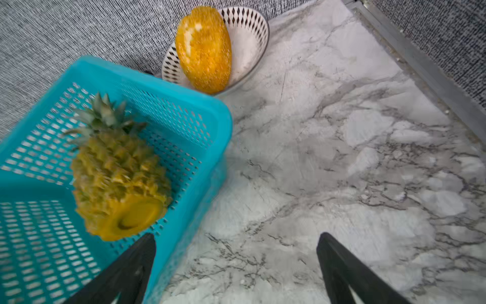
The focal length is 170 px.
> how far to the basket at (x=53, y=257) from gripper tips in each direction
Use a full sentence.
Relative to the gripper's fingertips, the basket at (x=53, y=257) is positioned 0.220 m to the left, 0.112 m down and 0.062 m forward.
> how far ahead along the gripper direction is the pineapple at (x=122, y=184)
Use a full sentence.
Measured along the approach axis, the fingertips are short of the pineapple at (x=122, y=184) by 0.075 m.
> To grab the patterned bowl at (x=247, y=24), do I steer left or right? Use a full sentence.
Relative to the end effector, the patterned bowl at (x=247, y=24) falls on the right.
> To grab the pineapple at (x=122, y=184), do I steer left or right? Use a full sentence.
Horizontally, the pineapple at (x=122, y=184) is offset from the gripper to the left.
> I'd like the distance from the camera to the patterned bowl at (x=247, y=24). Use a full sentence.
In this image, the depth of the patterned bowl at (x=247, y=24) is roughly 0.313 m.
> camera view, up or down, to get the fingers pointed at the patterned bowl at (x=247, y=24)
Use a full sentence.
To face the patterned bowl at (x=247, y=24) head-on, the arm should shift in its camera frame up.
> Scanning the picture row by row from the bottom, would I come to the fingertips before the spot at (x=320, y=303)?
No.
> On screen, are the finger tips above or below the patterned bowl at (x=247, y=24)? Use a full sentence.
In the picture, the finger tips are below the patterned bowl at (x=247, y=24).
